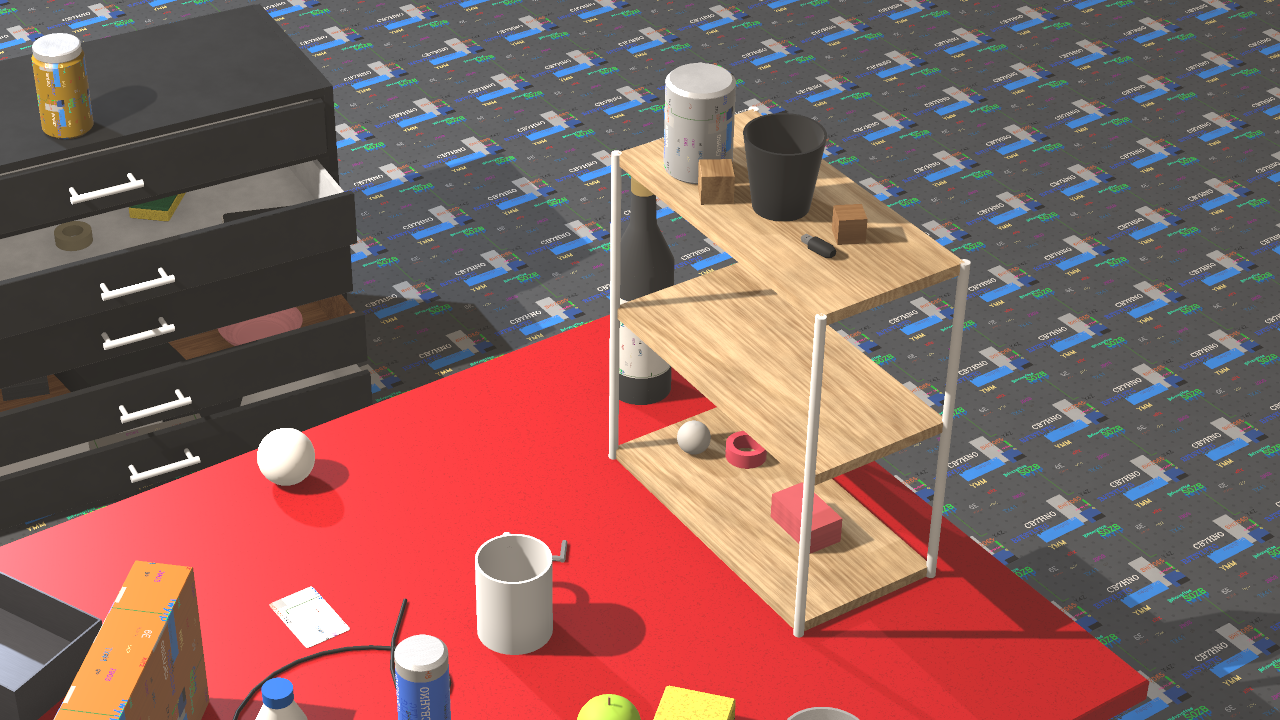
* **camera-to-spot at 503,678 distance (m):** 2.55
* **sensor-to-plug at 819,246 distance (m):** 2.45
* **the card at 309,617 observed depth (m):** 2.62
* **the spot at 606,56 depth value (m):** 4.93
* **the spot at 722,532 depth (m):** 2.72
* **true distance the card at 309,617 to the spot at 722,532 (m):** 0.47
* **depth reading for the spot at 710,141 (m):** 2.53
